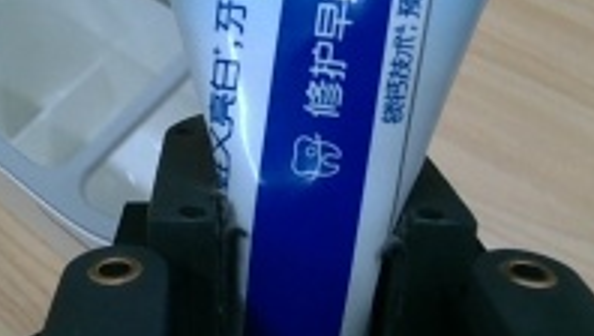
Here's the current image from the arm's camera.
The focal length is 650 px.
Point 508,139 lies at roughly 30.9 cm from the camera.
From the viewpoint, point 40,196 is farther than point 340,199 by approximately 8.3 cm.
The depth at point 88,169 is 16.6 cm.
